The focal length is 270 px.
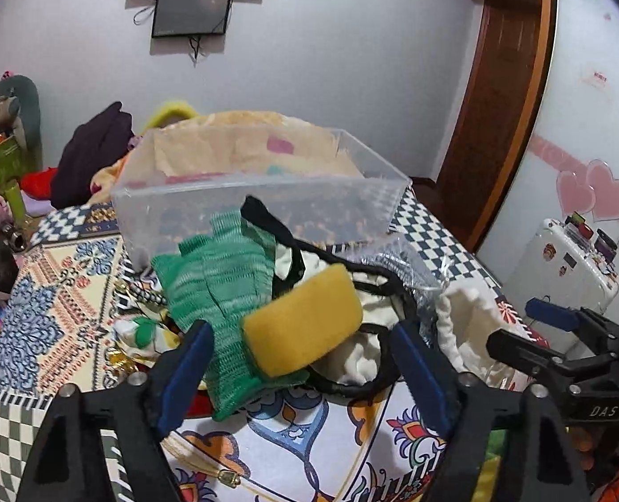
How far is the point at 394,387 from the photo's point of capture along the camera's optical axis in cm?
16.1

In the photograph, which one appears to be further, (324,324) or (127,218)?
(127,218)

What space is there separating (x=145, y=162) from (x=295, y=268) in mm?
194

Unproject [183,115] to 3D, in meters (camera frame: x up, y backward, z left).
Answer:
(0.770, -1.288, 0.705)

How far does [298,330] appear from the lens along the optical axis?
115 millimetres

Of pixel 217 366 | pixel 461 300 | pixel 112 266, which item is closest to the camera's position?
pixel 217 366

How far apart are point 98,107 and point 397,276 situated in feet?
5.620

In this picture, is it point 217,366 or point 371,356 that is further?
point 371,356

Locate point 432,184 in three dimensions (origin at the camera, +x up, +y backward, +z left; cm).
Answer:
(61.9, -232.5, -115.4)

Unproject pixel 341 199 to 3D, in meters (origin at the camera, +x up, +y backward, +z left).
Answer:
(0.044, -0.230, -0.027)

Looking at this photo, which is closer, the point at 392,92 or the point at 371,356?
the point at 371,356

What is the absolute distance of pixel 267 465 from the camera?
0.114 metres

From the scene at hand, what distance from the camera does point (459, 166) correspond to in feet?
6.517

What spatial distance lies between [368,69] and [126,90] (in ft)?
4.902

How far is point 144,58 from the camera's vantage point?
3.224 feet

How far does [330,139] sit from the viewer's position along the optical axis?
0.350 m

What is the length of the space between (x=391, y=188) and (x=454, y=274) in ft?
0.397

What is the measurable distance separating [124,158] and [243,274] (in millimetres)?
759

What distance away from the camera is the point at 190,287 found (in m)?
0.134

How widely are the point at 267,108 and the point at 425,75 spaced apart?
49.16 inches

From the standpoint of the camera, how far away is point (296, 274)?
168mm

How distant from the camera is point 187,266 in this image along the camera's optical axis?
141 millimetres

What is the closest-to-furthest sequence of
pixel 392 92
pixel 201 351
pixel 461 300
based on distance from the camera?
pixel 201 351, pixel 461 300, pixel 392 92
